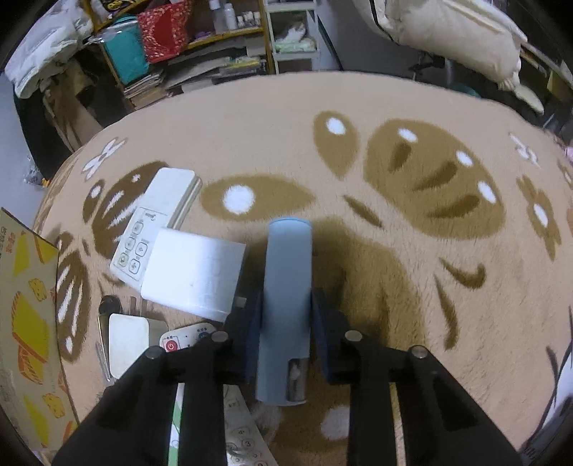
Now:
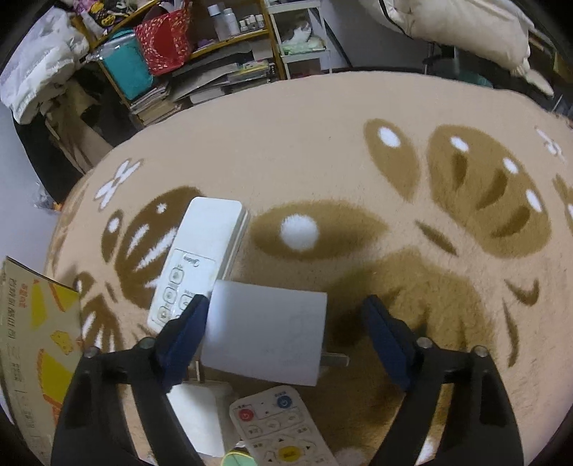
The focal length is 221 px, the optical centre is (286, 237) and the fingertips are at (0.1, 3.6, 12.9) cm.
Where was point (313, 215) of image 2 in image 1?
[252, 186]
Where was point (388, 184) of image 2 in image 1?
[323, 164]
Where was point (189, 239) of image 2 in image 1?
[151, 199]
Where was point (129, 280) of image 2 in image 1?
[102, 236]
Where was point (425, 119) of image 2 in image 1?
[378, 112]
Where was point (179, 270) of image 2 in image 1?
[140, 223]
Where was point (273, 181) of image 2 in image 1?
[226, 158]
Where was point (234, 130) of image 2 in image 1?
[205, 116]
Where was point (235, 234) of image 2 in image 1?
[187, 195]
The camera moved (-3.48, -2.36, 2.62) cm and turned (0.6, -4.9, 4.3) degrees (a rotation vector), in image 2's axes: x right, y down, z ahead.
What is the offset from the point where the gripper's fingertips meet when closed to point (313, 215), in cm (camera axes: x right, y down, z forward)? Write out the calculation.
Same point in image 1: (252, 186)
Lens distortion: small
With the camera's turn undone = (252, 186) rotated by (-0.6, 4.9, -4.3) degrees = (268, 191)
Disparity in x = 268 - 313 = -45 px
Pixels from centre = 268 - 286 = -18 px
Depth = (focal length · move right - pixels from centre · move ahead) / disparity = (221 · (-3.48) - (-18) · 2.62) / (-45) = (-769.08 - (-47.16)) / (-45) = -721.92 / (-45) = 16.0 cm
Right of the camera = (x - centre x) · depth / focal length = (313 - 286) · 16.0 / 221 = 2.0 cm
Down from the camera = (y - centre y) · depth / focal length = (215 - 237) · 16.0 / 221 = -1.6 cm
From the fingertips = (right, down, depth) - fingertips = (2.0, -1.6, 16.0) - (0.1, 3.6, 12.9) = (1.9, -5.2, 3.1) cm
Would closing now pinch that exact spot? no
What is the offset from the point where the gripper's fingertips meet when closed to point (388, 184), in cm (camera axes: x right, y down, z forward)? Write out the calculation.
Same point in image 1: (323, 164)
Lens distortion: too large to triangulate
Depth ≈ 15.2 cm
Right of the camera ≈ 7.7 cm
Down from the camera ≈ -4.0 cm
From the fingertips = (right, down, depth) - fingertips = (7.7, -4.0, 15.2) - (0.1, 3.6, 12.9) = (7.6, -7.6, 2.3) cm
Would closing now pinch that exact spot? no
